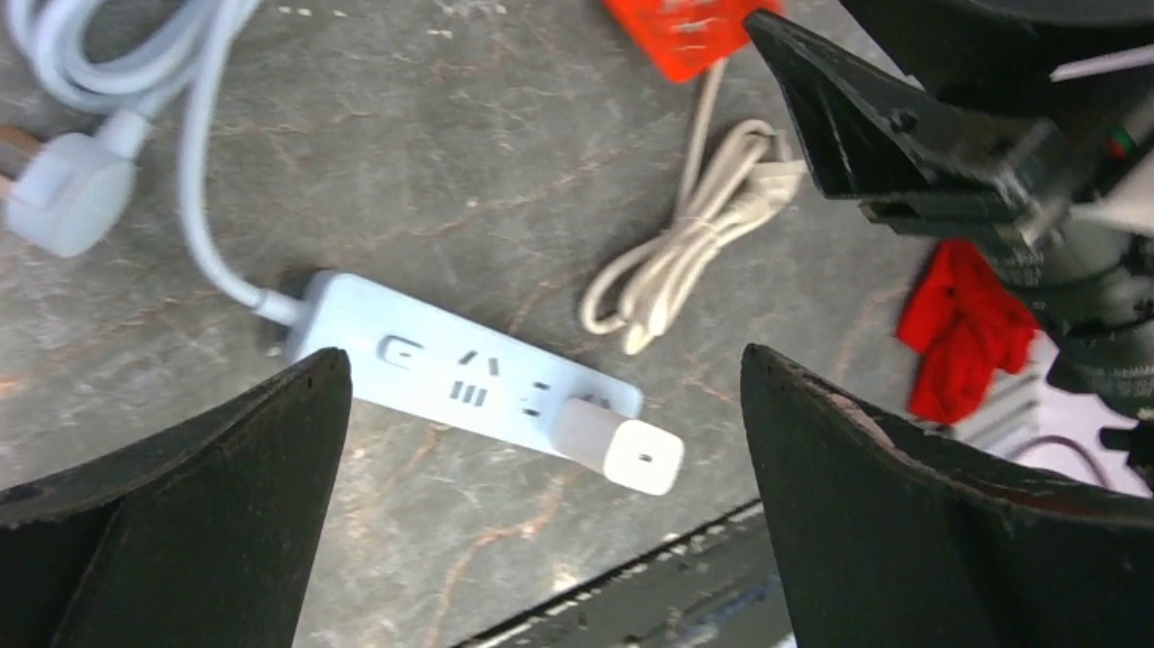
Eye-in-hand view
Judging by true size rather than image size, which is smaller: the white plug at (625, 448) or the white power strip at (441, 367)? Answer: white plug
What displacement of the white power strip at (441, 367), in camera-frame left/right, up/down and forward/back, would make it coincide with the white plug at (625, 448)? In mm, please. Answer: 76 to the right; 35 down; 7 forward
